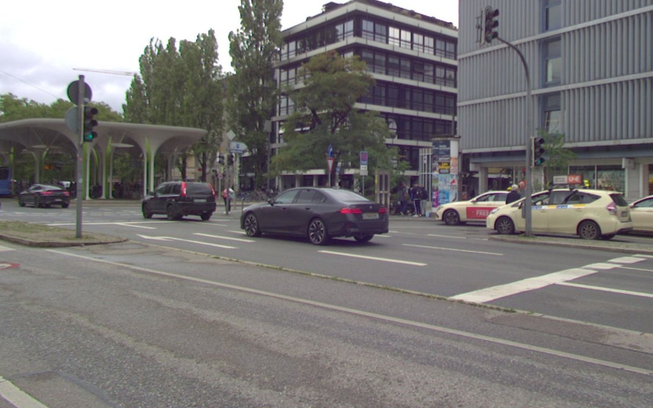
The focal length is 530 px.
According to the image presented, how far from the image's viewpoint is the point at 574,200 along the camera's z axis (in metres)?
15.9

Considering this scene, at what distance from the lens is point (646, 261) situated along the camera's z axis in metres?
10.4

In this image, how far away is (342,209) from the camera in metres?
13.3

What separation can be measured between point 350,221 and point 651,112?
2719 centimetres

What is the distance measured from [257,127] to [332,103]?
3982 cm

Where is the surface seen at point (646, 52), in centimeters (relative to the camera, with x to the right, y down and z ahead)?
(1999, -918, 3140)

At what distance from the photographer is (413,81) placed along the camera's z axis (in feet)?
208

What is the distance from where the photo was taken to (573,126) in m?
35.6

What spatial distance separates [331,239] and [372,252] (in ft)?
5.83

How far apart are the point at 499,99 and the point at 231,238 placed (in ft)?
104

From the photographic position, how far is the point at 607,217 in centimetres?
1519

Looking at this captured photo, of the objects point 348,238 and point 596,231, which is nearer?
point 348,238

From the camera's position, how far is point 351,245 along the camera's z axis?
13.1 m

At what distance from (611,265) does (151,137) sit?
4687 cm

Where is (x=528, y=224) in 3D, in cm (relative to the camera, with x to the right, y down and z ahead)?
(657, 65, 1699)

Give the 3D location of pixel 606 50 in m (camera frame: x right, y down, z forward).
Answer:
(18.22, -9.66, 32.90)

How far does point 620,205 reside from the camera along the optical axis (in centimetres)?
1520

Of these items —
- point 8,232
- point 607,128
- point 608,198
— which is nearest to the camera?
point 8,232

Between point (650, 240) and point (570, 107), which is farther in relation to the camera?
point (570, 107)

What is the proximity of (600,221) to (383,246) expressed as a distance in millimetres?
7002

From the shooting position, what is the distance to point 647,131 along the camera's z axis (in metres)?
31.5

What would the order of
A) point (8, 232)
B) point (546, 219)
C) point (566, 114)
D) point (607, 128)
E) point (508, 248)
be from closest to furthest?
point (508, 248) → point (8, 232) → point (546, 219) → point (607, 128) → point (566, 114)
